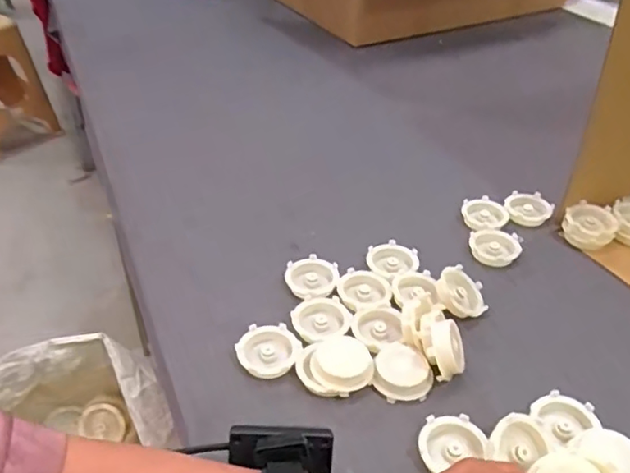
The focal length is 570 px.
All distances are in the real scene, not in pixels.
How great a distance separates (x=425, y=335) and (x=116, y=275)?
1.382 m

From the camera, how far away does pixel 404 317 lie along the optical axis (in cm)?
55.4

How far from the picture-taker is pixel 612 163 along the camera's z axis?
68.7 cm

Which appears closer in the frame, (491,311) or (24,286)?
(491,311)

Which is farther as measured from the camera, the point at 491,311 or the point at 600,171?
the point at 600,171

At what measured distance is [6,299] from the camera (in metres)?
1.750

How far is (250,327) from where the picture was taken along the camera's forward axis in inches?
22.25

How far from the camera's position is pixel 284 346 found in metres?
0.558

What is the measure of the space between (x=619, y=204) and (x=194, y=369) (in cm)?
55.3

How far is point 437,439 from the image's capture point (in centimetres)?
47.9

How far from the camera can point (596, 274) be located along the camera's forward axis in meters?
0.654

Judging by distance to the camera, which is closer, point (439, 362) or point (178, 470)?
point (178, 470)

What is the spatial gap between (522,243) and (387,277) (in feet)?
0.646

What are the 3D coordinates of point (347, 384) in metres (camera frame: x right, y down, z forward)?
(0.029, 0.132, 0.512)

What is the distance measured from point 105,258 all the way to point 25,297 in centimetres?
26.3

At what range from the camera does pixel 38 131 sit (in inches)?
90.30

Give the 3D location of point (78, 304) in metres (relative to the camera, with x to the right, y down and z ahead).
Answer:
(-0.714, 0.204, 1.727)

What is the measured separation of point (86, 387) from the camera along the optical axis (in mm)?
708

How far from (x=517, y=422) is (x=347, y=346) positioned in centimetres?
16.0

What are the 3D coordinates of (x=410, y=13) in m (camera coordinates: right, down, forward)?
(0.204, -0.474, 1.220)

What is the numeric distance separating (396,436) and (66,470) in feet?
0.909

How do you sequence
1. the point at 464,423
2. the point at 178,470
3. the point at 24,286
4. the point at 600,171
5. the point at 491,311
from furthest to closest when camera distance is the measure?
the point at 24,286, the point at 600,171, the point at 491,311, the point at 464,423, the point at 178,470

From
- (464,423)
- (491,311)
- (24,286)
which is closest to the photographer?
(464,423)
